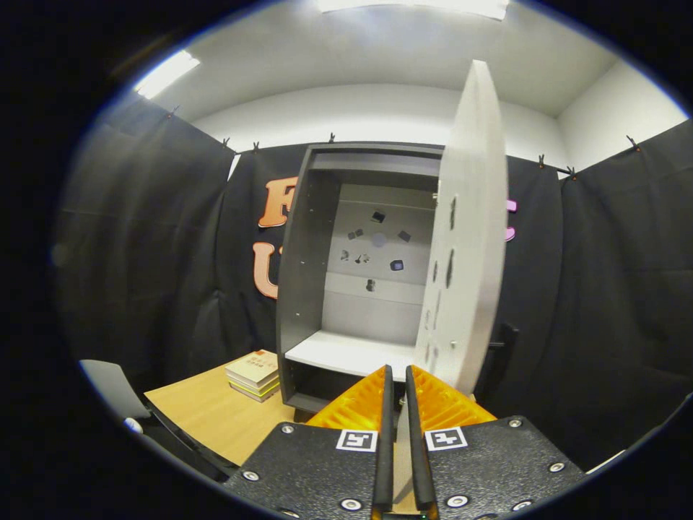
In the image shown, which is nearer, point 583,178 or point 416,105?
point 583,178

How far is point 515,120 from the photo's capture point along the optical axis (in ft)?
3.746

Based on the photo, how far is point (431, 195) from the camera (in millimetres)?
789

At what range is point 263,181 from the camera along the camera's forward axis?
1.256 metres

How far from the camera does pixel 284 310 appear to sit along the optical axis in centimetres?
59.1

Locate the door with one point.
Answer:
(467, 238)

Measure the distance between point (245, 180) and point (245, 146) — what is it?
1.773 feet

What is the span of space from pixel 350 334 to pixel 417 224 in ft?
1.665

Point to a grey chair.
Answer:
(112, 390)

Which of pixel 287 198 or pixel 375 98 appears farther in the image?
pixel 375 98

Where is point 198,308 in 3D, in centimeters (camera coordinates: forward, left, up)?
(112.7, 86.1, -29.2)

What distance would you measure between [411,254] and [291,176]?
840mm

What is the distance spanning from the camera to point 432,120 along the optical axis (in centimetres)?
124.4

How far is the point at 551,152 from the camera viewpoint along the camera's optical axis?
104.8 centimetres

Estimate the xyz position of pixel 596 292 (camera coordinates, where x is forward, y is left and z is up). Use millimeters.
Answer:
(553, -1024, -145)

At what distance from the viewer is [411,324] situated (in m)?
0.757

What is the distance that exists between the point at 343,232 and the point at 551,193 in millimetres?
1031

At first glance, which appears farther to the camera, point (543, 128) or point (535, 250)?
point (543, 128)

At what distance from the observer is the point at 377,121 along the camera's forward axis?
4.329 feet
